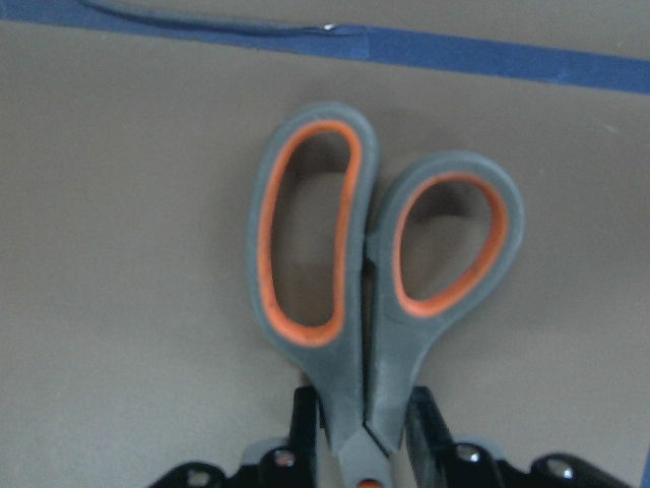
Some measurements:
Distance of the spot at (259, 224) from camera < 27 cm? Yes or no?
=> Yes
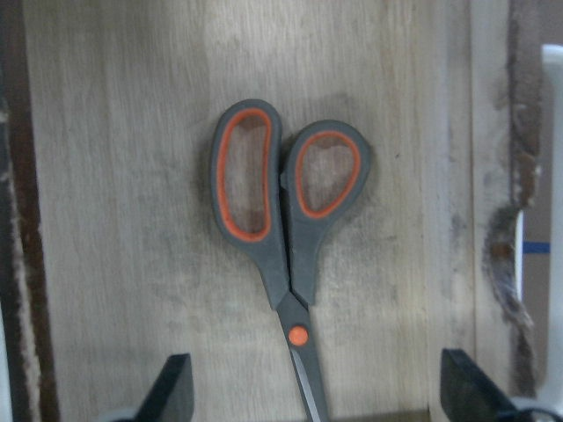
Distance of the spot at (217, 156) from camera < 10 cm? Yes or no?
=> No
